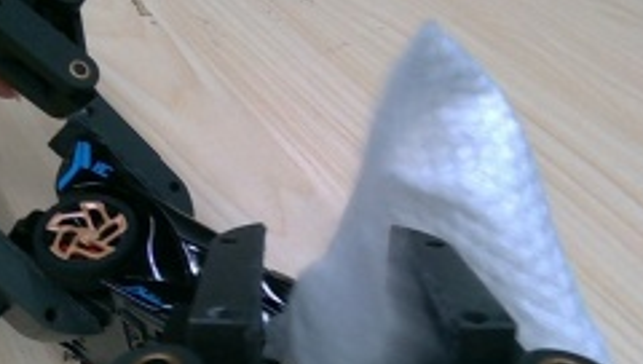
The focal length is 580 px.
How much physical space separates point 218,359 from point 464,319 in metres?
0.031

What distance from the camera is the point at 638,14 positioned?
0.357 m

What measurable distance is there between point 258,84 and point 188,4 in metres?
0.073

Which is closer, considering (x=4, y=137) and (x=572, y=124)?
(x=4, y=137)

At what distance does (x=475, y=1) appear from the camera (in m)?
0.342

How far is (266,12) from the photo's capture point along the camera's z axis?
30.7cm

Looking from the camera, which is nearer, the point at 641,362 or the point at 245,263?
the point at 245,263

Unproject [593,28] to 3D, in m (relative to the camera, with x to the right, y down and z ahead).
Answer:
(0.147, -0.083, 0.339)

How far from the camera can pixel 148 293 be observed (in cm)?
11.5

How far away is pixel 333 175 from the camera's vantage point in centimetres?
23.2

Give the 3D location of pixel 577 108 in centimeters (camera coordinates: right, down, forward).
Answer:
(11.8, -3.3, 28.5)

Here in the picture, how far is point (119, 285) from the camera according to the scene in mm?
115

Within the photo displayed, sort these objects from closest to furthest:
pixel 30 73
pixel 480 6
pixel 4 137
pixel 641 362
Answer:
pixel 30 73 < pixel 641 362 < pixel 4 137 < pixel 480 6

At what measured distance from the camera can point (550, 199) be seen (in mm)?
241

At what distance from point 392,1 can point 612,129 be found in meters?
0.130

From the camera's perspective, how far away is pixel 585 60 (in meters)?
0.315

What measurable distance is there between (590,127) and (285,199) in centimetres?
14.9

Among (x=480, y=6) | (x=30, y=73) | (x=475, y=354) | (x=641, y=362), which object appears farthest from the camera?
(x=480, y=6)

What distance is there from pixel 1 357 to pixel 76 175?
0.241ft

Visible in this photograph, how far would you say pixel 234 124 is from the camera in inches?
9.60

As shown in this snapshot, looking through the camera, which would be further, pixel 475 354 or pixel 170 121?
pixel 170 121

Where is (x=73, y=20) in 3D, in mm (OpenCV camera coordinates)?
(-63, -41, 146)
